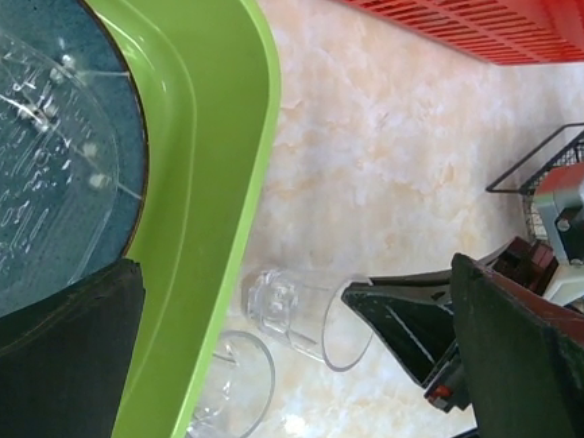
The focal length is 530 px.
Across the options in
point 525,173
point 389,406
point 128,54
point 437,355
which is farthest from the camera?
point 525,173

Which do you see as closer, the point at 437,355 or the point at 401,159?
the point at 437,355

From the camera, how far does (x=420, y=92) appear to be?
19.54 inches

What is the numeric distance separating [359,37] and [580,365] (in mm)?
399

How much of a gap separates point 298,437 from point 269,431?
0.032 meters

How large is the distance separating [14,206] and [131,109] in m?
0.078

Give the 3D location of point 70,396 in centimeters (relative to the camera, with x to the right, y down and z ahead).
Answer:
(-4.3, 3.5, 10.4)

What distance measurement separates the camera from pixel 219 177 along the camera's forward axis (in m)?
0.289

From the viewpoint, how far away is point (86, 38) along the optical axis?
0.880 ft

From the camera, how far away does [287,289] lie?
40.2 centimetres

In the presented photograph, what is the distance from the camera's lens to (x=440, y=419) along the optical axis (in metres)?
0.545

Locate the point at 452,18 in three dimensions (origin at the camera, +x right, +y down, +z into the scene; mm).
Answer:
(129, -162, 418)

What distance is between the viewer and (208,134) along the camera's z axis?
301 millimetres

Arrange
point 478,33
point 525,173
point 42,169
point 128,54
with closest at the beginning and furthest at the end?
point 42,169
point 128,54
point 478,33
point 525,173

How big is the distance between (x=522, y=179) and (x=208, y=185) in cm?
47.1

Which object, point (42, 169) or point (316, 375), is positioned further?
point (316, 375)

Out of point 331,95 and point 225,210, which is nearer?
point 225,210

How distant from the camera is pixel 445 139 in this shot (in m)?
0.527

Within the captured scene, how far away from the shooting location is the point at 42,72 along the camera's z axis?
0.264 meters

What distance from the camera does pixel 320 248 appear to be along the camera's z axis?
1.382 feet

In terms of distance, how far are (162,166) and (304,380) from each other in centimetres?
20.8

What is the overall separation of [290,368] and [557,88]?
534 mm

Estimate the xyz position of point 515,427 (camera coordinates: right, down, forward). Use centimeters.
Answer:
(4.4, 4.1, 10.5)
